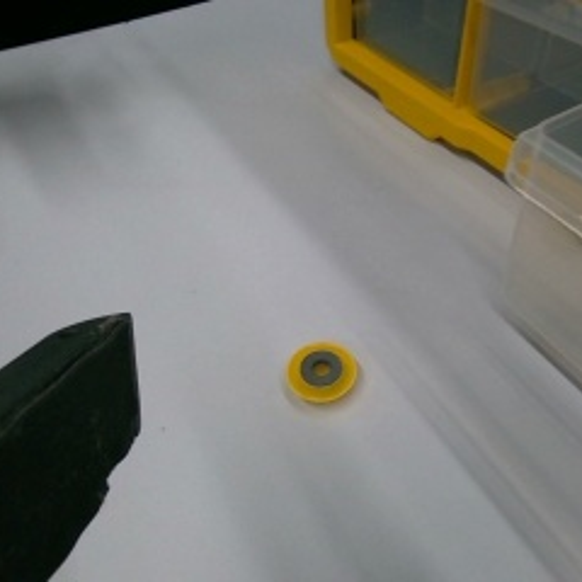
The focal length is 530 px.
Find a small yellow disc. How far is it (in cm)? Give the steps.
Pixel: (321, 364)
Edge pixels: (298, 395), (345, 349)
Size in the image = sqrt((345 - 298)^2 + (395 - 349)^2) = 66 px
True size: about 2.9 cm
Distance from the camera = focal length * true size / size in the image = 530 * 2.9 / 66 = 23.3 cm
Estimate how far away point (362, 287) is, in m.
0.26
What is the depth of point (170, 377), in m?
0.23
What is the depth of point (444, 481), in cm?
19.5
